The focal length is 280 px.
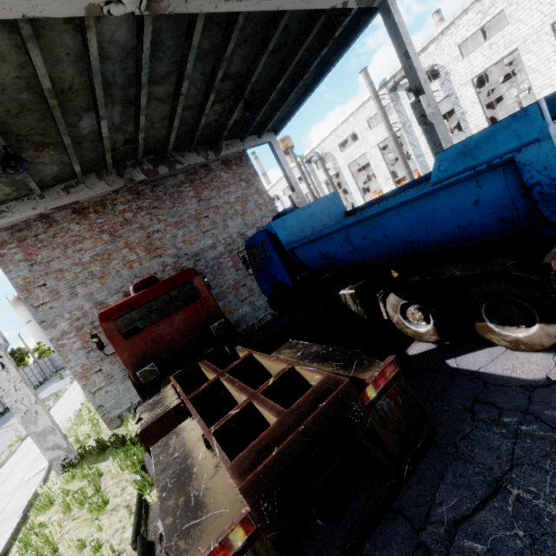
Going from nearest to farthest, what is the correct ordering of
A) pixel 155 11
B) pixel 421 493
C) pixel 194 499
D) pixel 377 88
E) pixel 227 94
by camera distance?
pixel 194 499 < pixel 421 493 < pixel 155 11 < pixel 227 94 < pixel 377 88

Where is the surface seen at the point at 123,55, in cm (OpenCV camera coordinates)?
(-348, -502, 627)

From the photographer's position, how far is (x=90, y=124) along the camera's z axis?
303 inches

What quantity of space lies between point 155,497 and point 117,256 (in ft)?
27.1

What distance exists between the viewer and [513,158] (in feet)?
10.6

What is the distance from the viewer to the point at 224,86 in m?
8.91

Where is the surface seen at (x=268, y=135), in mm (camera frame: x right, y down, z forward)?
(-445, -6976, 13570)

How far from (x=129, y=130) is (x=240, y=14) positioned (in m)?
4.92

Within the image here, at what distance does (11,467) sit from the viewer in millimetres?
11570

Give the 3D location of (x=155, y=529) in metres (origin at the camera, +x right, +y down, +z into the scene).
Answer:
(-2.03, 4.15, 4.59)

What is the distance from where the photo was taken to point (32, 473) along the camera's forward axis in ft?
31.9

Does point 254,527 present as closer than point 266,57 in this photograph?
Yes

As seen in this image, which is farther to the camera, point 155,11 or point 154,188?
point 154,188

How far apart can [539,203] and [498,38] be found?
967 inches

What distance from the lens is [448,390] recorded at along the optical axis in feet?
14.0

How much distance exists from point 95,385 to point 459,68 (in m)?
30.2

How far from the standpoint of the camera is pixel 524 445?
3.08m

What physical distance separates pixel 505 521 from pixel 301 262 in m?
6.21

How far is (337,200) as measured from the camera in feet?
30.0

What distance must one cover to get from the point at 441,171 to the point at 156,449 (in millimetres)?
5599

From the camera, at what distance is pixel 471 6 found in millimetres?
18953

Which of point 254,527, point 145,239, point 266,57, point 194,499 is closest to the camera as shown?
point 254,527

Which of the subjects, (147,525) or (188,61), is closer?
(147,525)
